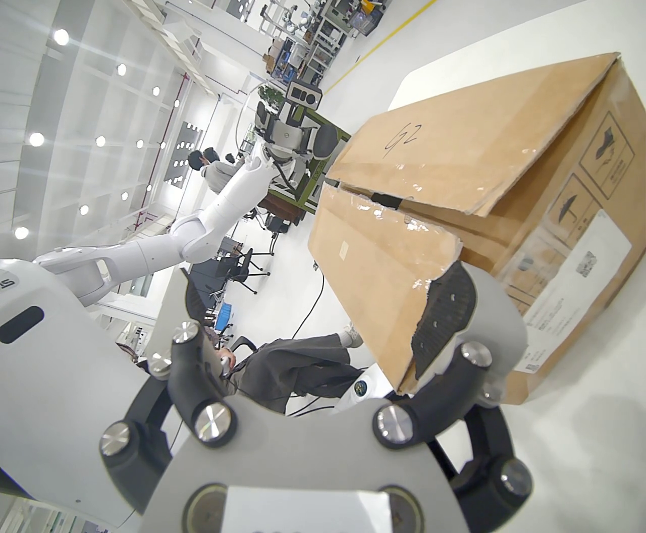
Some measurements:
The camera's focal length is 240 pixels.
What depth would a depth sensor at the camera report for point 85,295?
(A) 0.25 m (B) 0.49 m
B
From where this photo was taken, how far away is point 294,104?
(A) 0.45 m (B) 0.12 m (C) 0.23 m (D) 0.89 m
A
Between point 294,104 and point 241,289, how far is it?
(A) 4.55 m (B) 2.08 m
A
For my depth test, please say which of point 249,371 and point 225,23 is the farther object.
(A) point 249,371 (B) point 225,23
B
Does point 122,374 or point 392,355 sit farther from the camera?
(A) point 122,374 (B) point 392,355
A
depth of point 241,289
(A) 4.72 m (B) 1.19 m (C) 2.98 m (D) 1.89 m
A
